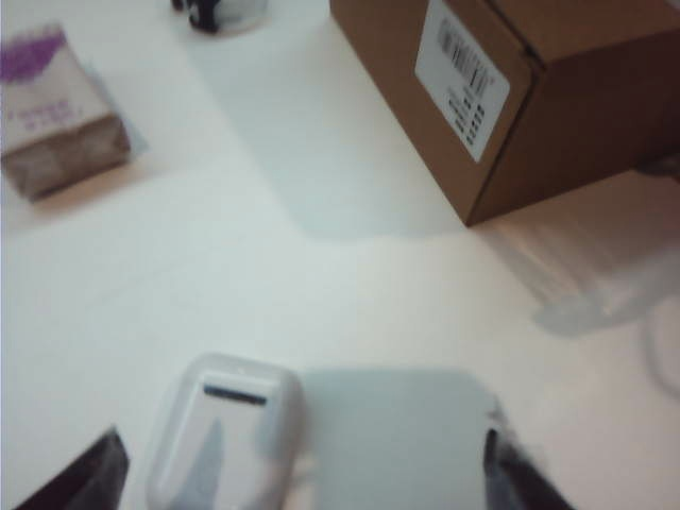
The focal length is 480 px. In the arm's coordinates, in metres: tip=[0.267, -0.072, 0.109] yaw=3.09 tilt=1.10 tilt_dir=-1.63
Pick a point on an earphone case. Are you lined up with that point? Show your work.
Earphone case: pixel (223, 436)
Spot straight below the gripper: (315, 506)
Gap right in the picture ≈ -0.030 m
Gap up in the picture ≈ 0.017 m
Picture right, in the arm's axes = (cos(yaw), sin(yaw)) = (cos(3.09), sin(3.09)) = (-0.999, 0.052)
Picture up, in the arm's axes = (-sin(yaw), cos(yaw)) = (-0.052, -0.999)
Move = gap right × picture right + gap up × picture up = -0.030 × (-0.999, 0.052) + 0.017 × (-0.052, -0.999) = (0.029, -0.019) m
Target = tip + move = (0.267, -0.072) + (0.029, -0.019) = (0.296, -0.091) m
Distance to move = √(0.029² + (-0.019)²) = 0.035 m
Lined up (within 0.02 m)? 0.035 ≥ 0.02, so no
